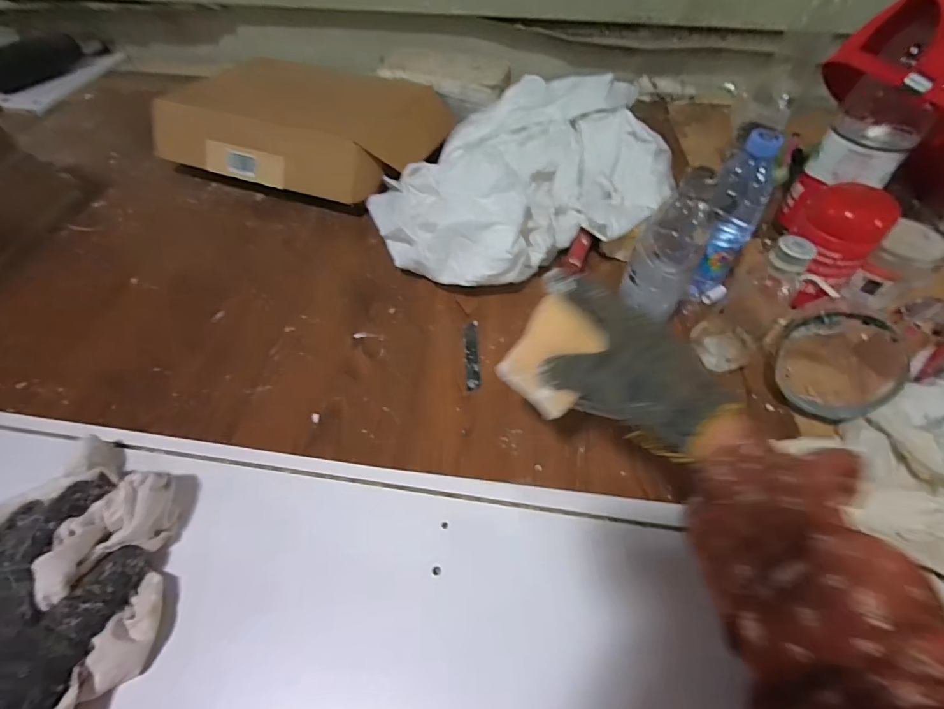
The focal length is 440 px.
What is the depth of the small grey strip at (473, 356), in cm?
51.8
